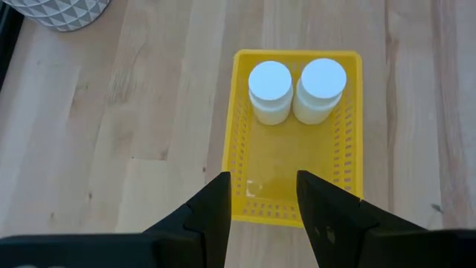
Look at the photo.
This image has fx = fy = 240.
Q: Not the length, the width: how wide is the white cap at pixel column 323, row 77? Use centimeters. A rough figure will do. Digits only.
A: 4
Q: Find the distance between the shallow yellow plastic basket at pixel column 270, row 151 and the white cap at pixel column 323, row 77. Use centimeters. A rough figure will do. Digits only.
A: 10
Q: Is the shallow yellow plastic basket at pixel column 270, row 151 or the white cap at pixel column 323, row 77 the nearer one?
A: white cap
